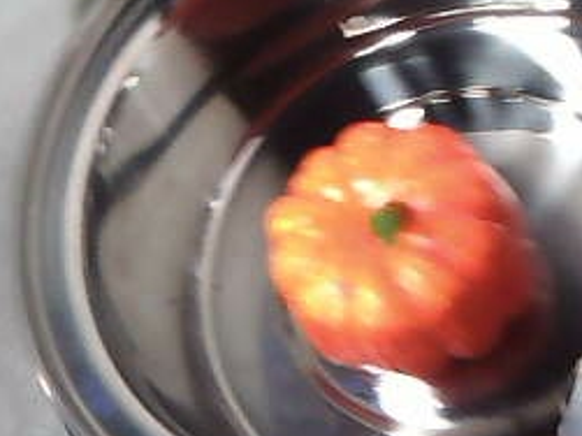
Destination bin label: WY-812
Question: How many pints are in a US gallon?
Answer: Eight pints.

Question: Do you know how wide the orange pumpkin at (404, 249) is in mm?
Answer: 72

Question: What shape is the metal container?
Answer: The metal container is round.

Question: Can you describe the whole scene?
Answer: A small orange pumpkin-like object with a green stem sits inside a shiny, round metal bowl. The bowl's polished surface shows bright highlights and dark reflections, and a pale grey surface is visible around it.

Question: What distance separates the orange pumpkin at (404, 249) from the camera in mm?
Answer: 301

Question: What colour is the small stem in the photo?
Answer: The stem is green.

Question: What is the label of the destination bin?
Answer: The destination bin's label is WY-812.

